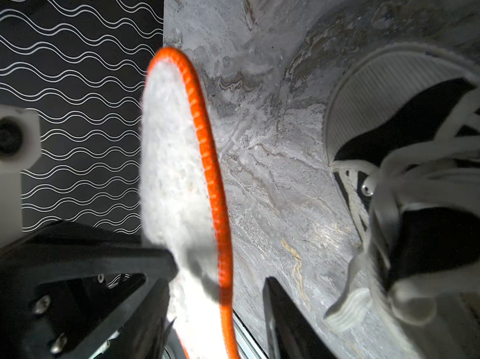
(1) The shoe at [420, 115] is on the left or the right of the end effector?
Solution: right
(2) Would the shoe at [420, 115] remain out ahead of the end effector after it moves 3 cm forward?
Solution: Yes.
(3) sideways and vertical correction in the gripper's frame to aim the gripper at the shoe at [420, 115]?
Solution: Right by 10.8 cm, up by 6.6 cm.
